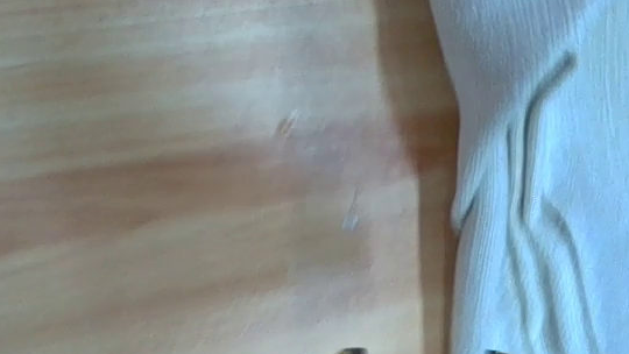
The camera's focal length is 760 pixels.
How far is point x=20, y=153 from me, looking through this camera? I'd say 145 millimeters.
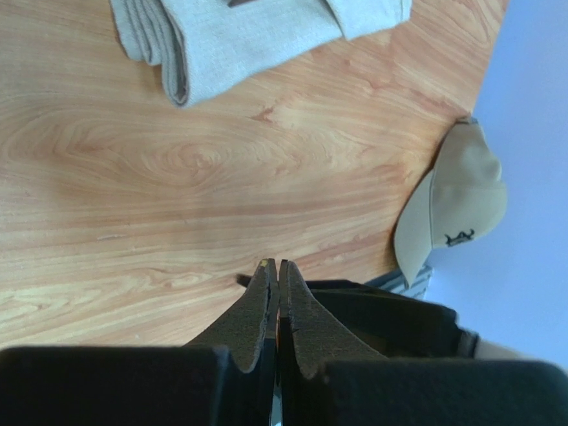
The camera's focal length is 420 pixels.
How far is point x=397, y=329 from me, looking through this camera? I'd say 197 millimeters.
